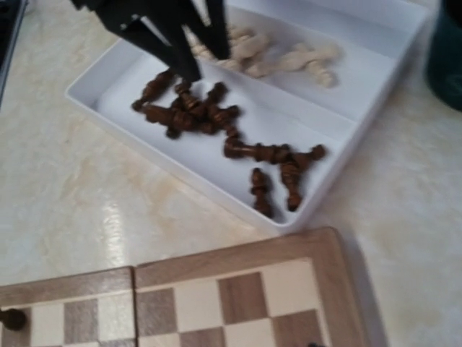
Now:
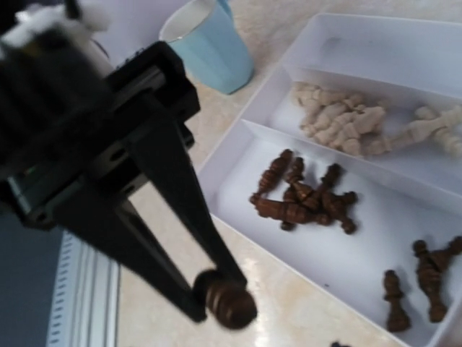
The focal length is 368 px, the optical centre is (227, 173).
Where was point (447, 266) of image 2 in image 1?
[306, 169]
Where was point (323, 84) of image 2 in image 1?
hidden
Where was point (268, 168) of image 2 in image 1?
[154, 78]
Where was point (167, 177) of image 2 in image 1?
moved
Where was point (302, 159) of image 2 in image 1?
hidden
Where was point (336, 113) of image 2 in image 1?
hidden
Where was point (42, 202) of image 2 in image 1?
out of view
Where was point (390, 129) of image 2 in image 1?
[270, 57]
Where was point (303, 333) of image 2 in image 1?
[173, 224]
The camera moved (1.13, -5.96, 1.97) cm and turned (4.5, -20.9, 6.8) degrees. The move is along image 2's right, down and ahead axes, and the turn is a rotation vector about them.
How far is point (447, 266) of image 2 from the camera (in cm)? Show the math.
Match in image 1: (306, 169)
Lens distortion: too large to triangulate
Depth by eye ≈ 22.4 cm
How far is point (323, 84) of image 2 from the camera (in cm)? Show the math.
Match in image 1: hidden, so can't triangulate
Depth by eye ≈ 37.5 cm
